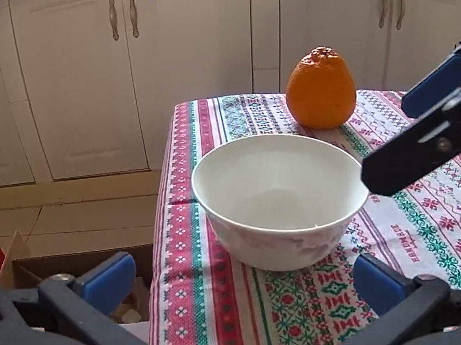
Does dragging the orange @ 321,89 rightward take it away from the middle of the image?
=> yes
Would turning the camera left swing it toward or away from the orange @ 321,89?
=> away from
